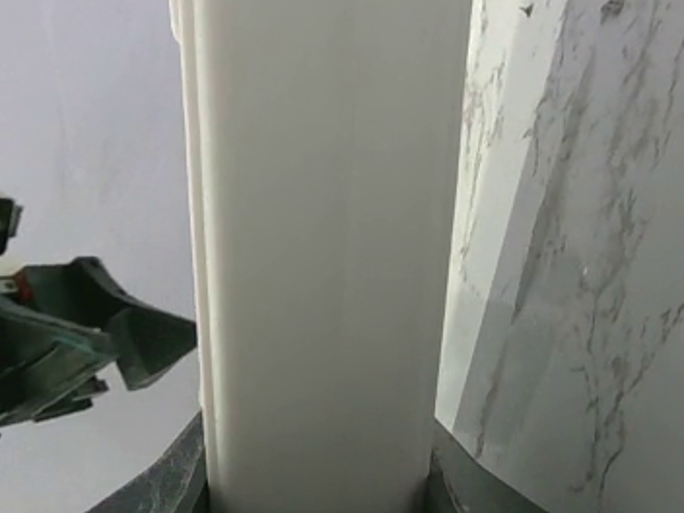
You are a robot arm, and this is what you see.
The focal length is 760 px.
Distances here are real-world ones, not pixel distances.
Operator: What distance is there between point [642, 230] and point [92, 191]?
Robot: 0.742 m
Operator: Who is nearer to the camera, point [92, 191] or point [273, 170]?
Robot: point [273, 170]
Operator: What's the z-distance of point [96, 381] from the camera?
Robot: 0.496 m
